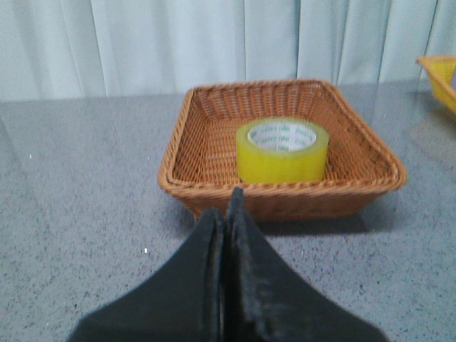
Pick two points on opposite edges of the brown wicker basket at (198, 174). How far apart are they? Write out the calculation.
True span ~ 24.0 cm
Opposite edges: (164, 156), (385, 145)
Apparent span = sqrt((385 - 164)**2 + (156 - 145)**2) = 221 px
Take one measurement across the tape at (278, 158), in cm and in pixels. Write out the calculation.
True span ~ 10.2 cm
Opposite edges: (236, 150), (326, 150)
Apparent span = 326 - 236 = 90 px
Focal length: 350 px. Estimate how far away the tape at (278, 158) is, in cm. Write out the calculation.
Depth = focal length * true span / apparent span = 350 * 10.2 / 90 = 39.7 cm
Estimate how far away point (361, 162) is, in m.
0.399
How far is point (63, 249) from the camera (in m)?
0.357
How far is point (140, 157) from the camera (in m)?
0.523
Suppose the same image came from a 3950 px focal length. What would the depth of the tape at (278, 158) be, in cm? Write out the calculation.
Depth = focal length * true span / apparent span = 3950 * 10.2 / 90 = 447.7 cm
